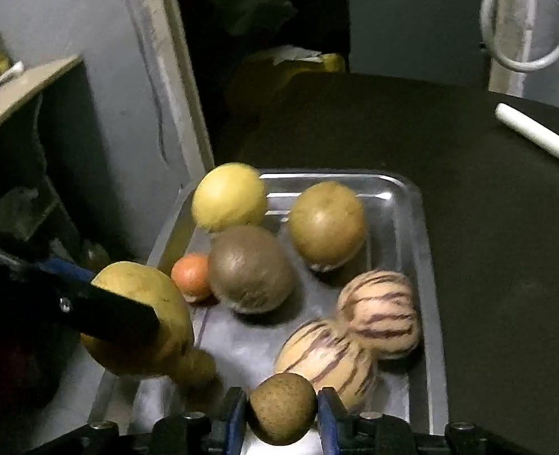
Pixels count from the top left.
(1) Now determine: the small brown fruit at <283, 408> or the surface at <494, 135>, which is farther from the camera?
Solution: the surface at <494, 135>
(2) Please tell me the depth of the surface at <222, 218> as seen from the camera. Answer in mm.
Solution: about 312mm
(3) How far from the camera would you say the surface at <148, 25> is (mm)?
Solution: about 858mm
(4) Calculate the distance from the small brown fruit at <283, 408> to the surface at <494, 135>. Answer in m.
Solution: about 0.42m
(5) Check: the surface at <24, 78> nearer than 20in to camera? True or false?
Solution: false
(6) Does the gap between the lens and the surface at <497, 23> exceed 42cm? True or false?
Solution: true
